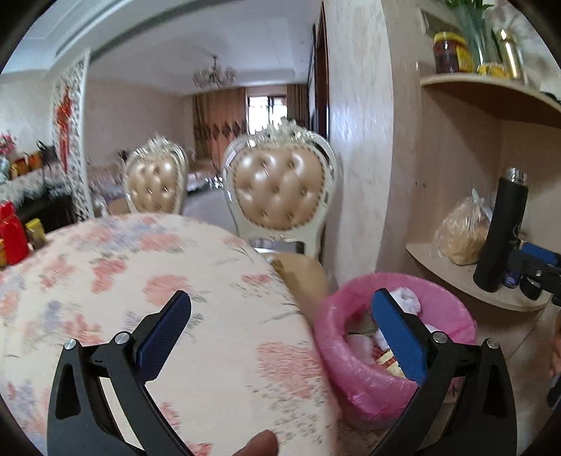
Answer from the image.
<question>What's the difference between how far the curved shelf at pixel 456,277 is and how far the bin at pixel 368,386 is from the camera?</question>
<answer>12.7 cm</answer>
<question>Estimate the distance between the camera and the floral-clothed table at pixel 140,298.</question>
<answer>30.8 cm</answer>
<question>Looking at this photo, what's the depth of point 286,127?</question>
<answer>94.5 cm</answer>
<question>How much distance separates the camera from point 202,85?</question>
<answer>306.7 cm</answer>
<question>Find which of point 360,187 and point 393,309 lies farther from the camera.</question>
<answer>point 360,187</answer>
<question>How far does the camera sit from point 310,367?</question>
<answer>21.1 cm</answer>
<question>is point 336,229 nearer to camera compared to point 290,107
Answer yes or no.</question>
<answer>yes</answer>
